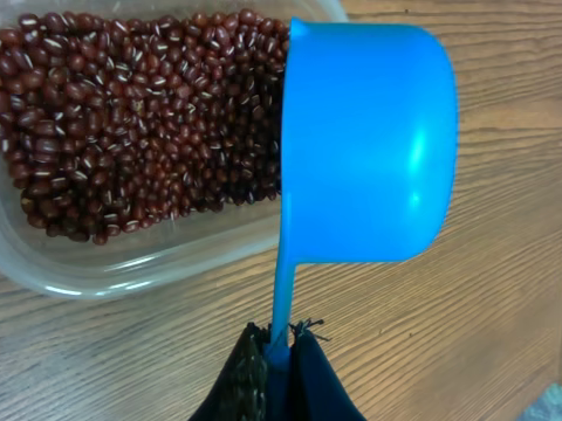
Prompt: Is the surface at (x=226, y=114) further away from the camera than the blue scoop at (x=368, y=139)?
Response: yes

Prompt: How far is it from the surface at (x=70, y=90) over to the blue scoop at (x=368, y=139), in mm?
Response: Approximately 117 millimetres.

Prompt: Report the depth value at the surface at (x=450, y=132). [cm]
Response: Roughly 10.0 centimetres from the viewpoint.

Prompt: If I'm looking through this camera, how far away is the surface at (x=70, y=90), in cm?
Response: I'd say 14.6 centimetres.

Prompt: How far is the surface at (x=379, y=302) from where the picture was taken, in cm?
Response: I'd estimate 33.1 centimetres.

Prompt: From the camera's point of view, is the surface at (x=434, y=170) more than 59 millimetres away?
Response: yes

